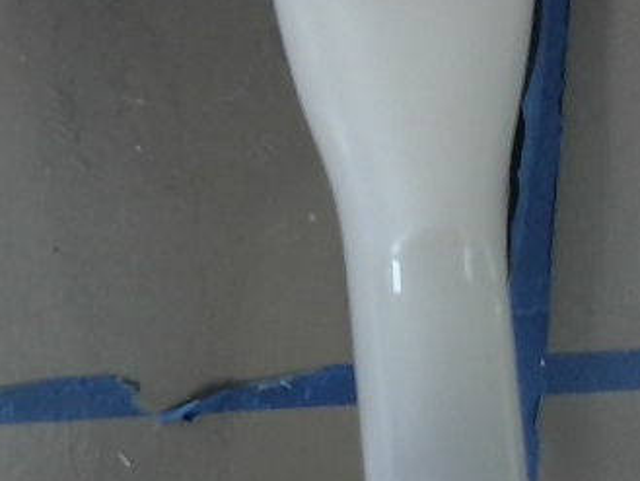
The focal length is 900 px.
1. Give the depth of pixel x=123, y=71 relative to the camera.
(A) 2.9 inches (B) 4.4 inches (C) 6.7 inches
(C)
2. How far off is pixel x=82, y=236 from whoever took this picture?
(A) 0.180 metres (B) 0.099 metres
(A)
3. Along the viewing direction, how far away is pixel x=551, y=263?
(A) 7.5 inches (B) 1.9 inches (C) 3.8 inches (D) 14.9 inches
(A)
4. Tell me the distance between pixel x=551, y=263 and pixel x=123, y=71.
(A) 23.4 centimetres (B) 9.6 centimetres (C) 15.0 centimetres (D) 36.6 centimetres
(B)
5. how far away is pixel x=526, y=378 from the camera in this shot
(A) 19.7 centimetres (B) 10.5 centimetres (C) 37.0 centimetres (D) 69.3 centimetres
(A)
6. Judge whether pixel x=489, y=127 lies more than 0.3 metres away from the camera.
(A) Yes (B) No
(B)
